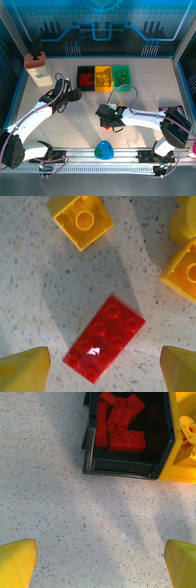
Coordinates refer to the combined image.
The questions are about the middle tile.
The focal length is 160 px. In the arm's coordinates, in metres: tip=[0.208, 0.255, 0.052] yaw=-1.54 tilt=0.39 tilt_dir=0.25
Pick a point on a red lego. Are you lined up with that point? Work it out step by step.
Red lego: pixel (104, 337)
Going straight down, the gripper lands at: (107, 341)
Offset right in the image ≈ -0.002 m
Offset up in the image ≈ 0.003 m
Image right, in the arm's axes = (cos(yaw), sin(yaw)) = (cos(-1.54), sin(-1.54)) = (0.031, -1.000)
Image up, in the arm's axes = (-sin(yaw), cos(yaw)) = (1.000, 0.031)
Move = offset right × image right + offset up × image up = -0.002 × (0.031, -1.000) + 0.003 × (1.000, 0.031) = (0.003, 0.002) m
New position = tip + move = (0.208, 0.255) + (0.003, 0.002) = (0.211, 0.257) m
Length of the move = √(0.003² + 0.002²) = 0.004 m
Lined up (within 0.02 m)? 0.004 < 0.02, so yes
